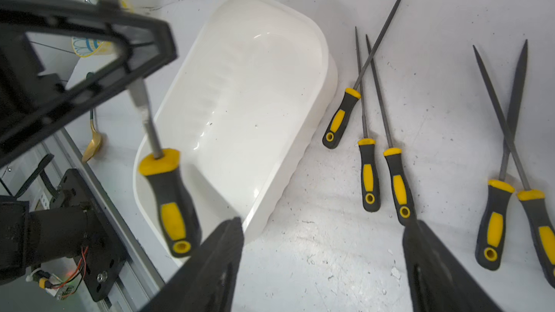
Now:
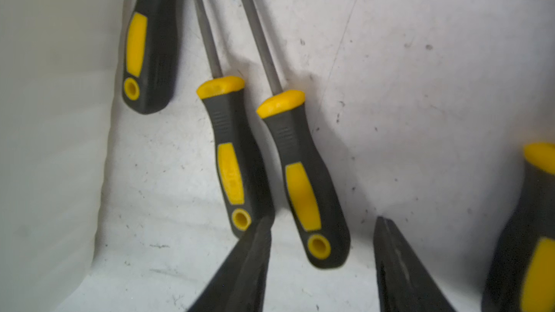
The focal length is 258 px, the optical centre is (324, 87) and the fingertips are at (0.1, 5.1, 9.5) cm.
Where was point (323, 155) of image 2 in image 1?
[407, 177]
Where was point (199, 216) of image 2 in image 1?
[336, 205]
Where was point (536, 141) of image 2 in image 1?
[491, 179]
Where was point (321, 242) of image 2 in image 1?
[406, 210]
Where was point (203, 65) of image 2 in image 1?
[356, 133]
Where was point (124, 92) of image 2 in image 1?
[324, 138]
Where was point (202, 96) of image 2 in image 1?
[359, 144]
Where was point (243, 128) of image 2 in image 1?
[373, 160]
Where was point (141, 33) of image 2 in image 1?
[341, 116]
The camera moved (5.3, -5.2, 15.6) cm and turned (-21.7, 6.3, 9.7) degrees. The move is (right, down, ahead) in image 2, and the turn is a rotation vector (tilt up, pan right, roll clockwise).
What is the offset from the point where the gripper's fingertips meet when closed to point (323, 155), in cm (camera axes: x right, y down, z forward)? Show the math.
In image 1: (407, 177)
Lens distortion: small, but non-square pixels can throw off triangulation
Depth by eye: about 10.0 cm
Right of the camera = (x - centre x) * depth / focal length = (323 - 324) * 10.0 / 258 = 0.0 cm
Down from the camera = (y - centre y) * depth / focal length = (155 - 87) * 10.0 / 258 = 2.6 cm
From the fingertips = (right, down, depth) - fingertips = (0.0, 2.6, 10.0) - (0.1, 5.1, 9.5) = (-0.1, -2.5, 0.5) cm
Is that point where the fingertips would close? no
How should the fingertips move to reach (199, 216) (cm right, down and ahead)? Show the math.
In image 1: (336, 205)
Lens distortion: small
Corrected for the turn = (336, 205) rotated by (21.7, -6.3, -9.7) degrees = (318, 99)
Parallax in x = 318 - 199 = 119 px
Pixels from centre = 318 - 324 = -6 px
Depth = (focal length * move right - pixels from centre * move ahead) / parallax = (258 * 5.3 - (-6) * 15.6) / 119 = (1367.4 - (-93.6)) / 119 = 1461 / 119 = 12.3 cm
Right of the camera: about -5.9 cm
Down from the camera: about 5.8 cm
From the fingertips = (right, down, depth) - fingertips = (-5.9, 5.8, 12.3) - (0.1, 5.1, 9.5) = (-6.0, 0.7, 2.8) cm
Is that point where the fingertips would close? no
